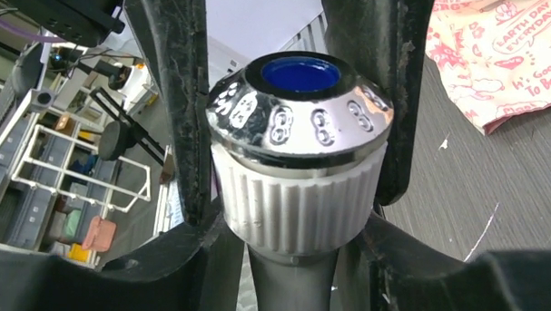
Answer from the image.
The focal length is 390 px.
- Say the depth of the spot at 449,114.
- approx. 0.459 m
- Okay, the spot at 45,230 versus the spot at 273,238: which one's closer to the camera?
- the spot at 273,238
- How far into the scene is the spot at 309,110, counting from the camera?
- approx. 0.084 m
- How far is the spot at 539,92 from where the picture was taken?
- approx. 0.375 m
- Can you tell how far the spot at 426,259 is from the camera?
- approx. 0.074 m
